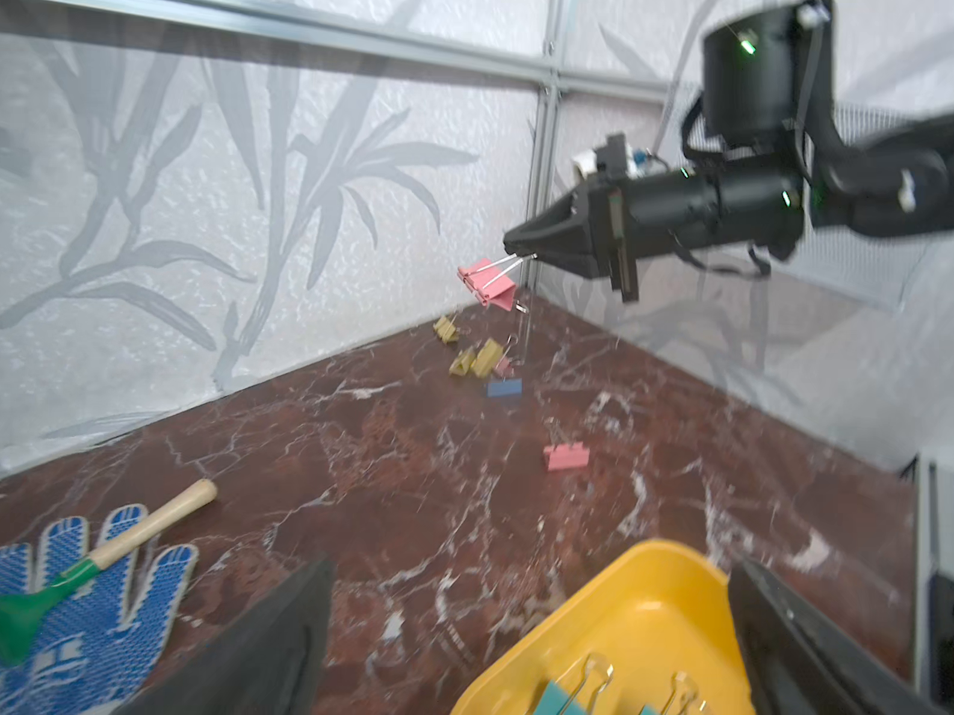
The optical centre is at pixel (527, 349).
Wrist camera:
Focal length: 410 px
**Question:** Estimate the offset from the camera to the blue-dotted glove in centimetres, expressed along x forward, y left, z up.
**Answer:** (28.9, 30.6, -19.8)

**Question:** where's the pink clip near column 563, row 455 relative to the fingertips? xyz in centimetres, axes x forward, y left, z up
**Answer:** (38.9, -4.4, -6.7)

